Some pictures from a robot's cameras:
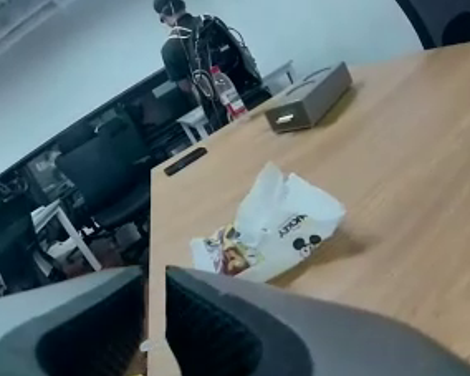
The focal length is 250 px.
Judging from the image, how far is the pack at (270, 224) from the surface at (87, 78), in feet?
Just about 9.8 ft.

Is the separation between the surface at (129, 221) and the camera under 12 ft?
Yes

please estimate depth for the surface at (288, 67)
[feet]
6.6 ft or so.

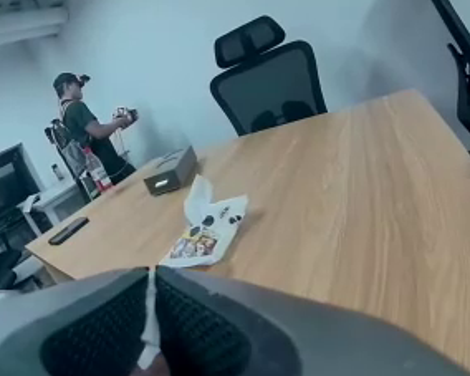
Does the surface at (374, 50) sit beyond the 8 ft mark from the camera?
No

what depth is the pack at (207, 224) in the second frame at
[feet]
1.4 ft.

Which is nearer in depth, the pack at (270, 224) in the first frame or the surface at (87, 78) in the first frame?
Should be the pack at (270, 224) in the first frame.

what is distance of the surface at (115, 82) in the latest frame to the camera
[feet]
Roughly 6.8 ft.

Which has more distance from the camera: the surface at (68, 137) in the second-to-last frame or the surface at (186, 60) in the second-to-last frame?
Probably the surface at (68, 137) in the second-to-last frame.

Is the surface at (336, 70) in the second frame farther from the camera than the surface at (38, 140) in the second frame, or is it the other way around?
The surface at (38, 140) in the second frame sits farther back.

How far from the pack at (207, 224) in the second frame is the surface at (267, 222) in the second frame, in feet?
Straight line: 0.3 ft.

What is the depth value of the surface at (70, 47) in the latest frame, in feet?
Roughly 6.8 ft.

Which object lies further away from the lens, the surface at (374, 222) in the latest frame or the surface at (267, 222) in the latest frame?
the surface at (267, 222) in the latest frame

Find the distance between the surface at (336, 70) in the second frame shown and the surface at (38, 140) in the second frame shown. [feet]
9.9 ft

